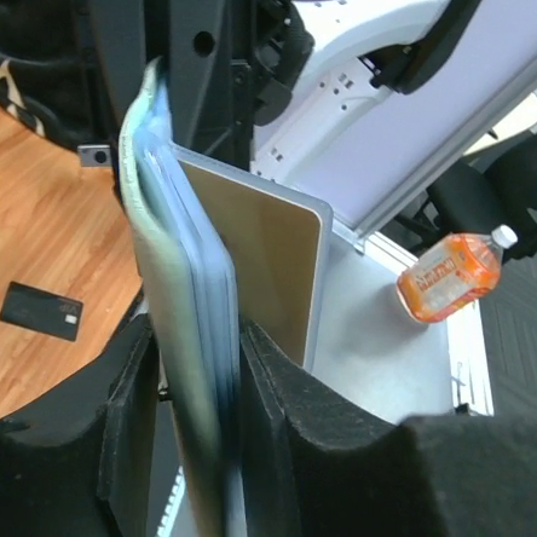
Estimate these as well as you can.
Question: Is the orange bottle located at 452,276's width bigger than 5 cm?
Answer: yes

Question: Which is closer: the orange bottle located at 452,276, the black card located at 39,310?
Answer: the black card

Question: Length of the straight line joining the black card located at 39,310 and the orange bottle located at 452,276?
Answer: 63.0 cm

